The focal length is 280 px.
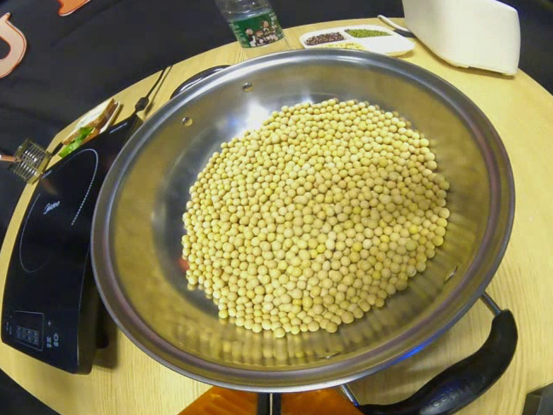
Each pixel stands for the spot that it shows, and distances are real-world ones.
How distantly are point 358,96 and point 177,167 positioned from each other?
17.0 centimetres

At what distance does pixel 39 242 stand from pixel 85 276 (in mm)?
138

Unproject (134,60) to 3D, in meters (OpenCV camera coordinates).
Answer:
(-0.369, -0.466, 0.558)

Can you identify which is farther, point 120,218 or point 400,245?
point 120,218

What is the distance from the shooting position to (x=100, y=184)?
0.780 feet

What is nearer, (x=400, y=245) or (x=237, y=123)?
(x=400, y=245)

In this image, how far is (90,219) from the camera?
0.215 m

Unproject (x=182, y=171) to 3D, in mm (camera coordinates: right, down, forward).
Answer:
(-81, -37, 228)

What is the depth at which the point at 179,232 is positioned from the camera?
208 mm

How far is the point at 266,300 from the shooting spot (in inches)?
6.17

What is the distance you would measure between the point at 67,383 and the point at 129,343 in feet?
0.457

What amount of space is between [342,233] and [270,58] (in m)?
0.180

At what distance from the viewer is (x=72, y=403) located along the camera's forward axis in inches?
6.27

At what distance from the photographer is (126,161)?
0.659 ft

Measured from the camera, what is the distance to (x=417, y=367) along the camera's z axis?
4.75 inches

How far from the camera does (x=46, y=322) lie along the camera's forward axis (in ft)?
0.545

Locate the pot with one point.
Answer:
(149, 271)

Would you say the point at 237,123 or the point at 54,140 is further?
the point at 54,140

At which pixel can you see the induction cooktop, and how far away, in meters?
(51, 244), 0.221 meters
